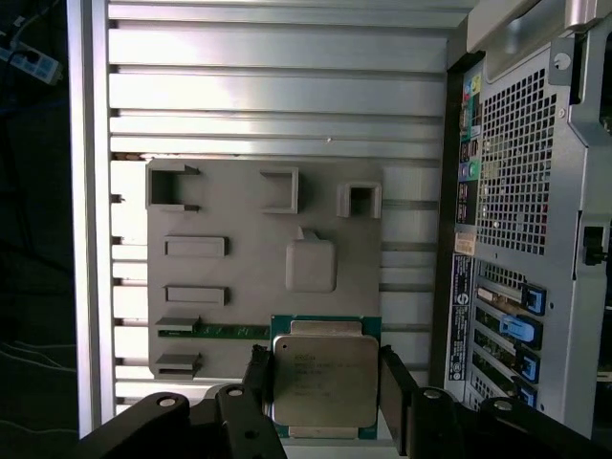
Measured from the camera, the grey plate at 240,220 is 35.1 centimetres away.
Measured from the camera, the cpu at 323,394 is 15.2 centimetres away.
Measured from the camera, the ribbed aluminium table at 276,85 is 34.7 centimetres away.
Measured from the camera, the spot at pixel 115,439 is 8.2 centimetres away.
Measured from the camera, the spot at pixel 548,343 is 21.0 centimetres away.
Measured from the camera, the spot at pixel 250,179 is 34.8 centimetres away.
